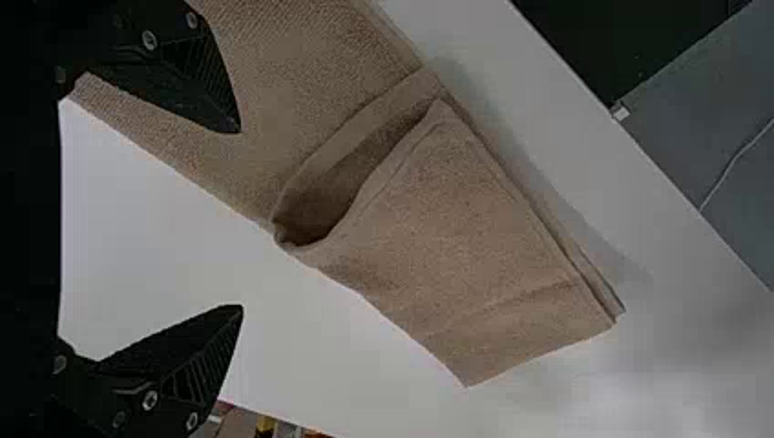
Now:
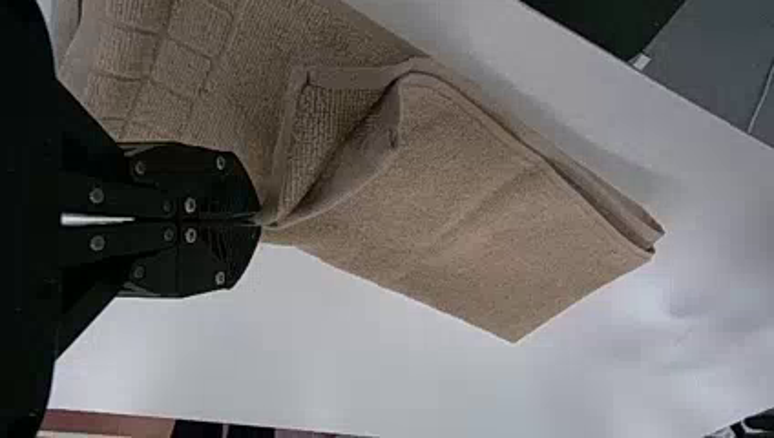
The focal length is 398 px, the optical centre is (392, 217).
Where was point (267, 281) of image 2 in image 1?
[141, 203]
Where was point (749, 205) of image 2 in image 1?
[658, 258]
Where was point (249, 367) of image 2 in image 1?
[113, 297]
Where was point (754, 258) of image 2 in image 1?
[653, 315]
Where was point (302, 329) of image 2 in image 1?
[176, 268]
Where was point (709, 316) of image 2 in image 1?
[600, 364]
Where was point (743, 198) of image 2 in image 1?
[655, 249]
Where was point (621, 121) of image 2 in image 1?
[550, 128]
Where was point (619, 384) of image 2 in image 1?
[503, 411]
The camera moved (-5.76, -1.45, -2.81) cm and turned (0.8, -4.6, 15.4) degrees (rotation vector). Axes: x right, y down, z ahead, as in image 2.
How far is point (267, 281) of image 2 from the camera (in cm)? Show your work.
Same point in image 1: (141, 203)
Lens distortion: small
Corrected for the turn = (141, 203) rotated by (-0.8, 4.6, -15.4) degrees = (189, 269)
Disparity in x = 189 - 267 = -78 px
Pixels from centre = 189 - 392 = -203 px
Depth = (focal length * move right - pixels from centre * move ahead) / disparity = (398 * (-5.76) - (-203) * (-2.81)) / (-78) = (-2292.48 - 570.43) / (-78) = -2862.91 / (-78) = 36.7 cm
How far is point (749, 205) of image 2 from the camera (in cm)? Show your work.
Same point in image 1: (658, 258)
Lens distortion: small
Corrected for the turn = (658, 258) rotated by (-0.8, 4.6, -15.4) degrees = (709, 185)
Disparity in x = 709 - 749 = -40 px
Pixels from centre = 709 - 392 = 317 px
Depth = (focal length * move right - pixels from centre * move ahead) / disparity = (398 * (-5.76) - 317 * (-2.81)) / (-40) = (-2292.48 - (-890.77)) / (-40) = -1401.71 / (-40) = 35.0 cm
